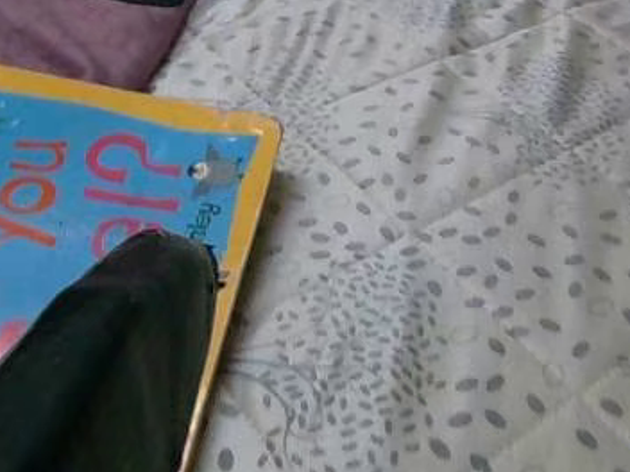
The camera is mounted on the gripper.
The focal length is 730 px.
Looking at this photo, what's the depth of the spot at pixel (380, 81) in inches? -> Roughly 15.1 inches
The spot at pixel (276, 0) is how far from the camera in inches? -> Roughly 17.4 inches
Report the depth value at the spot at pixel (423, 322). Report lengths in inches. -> Roughly 10.9 inches
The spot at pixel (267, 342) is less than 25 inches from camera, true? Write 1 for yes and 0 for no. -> 1
